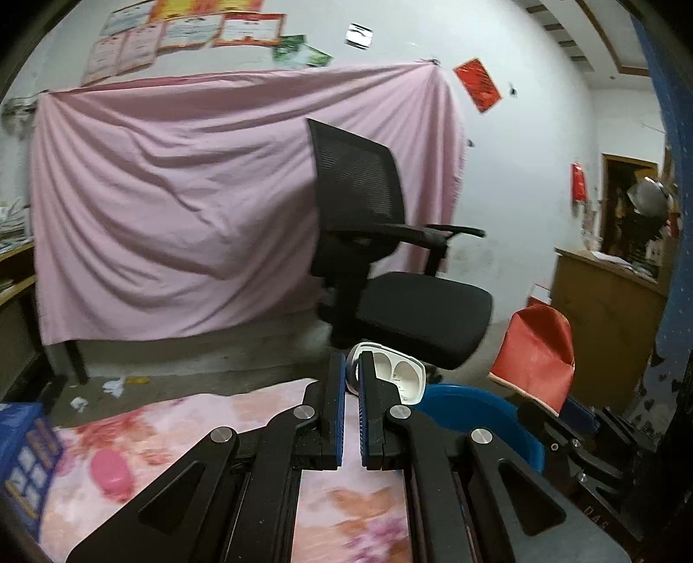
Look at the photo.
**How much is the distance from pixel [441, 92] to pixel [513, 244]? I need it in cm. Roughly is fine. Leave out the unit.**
113

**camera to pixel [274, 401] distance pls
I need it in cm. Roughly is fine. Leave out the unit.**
32

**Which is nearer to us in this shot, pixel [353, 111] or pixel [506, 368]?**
pixel [506, 368]

